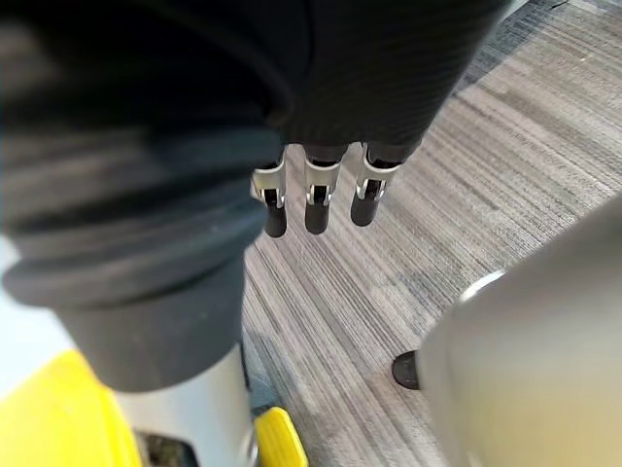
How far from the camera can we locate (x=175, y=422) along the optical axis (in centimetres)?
7.0

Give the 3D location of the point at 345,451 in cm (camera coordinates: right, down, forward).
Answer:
(7.7, 36.5, 52.3)

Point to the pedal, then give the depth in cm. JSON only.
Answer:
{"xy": [281, 438], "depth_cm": 52.3}

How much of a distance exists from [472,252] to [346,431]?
40.5cm

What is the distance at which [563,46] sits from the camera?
0.604m

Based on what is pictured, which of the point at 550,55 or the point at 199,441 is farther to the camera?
the point at 550,55

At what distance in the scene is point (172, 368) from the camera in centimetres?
6.4

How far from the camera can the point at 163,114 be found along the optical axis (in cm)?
4.6

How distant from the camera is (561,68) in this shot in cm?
59.1

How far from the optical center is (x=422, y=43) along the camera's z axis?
57mm

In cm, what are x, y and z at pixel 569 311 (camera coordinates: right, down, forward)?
(11.8, 2.9, 12.8)

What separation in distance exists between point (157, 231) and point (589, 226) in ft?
0.615

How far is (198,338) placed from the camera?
65mm

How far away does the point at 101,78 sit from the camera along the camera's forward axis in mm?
41

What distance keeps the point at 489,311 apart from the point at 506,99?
26.12 inches

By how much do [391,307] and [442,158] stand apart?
1.127ft

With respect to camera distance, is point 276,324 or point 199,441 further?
point 276,324

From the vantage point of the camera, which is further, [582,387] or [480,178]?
[480,178]
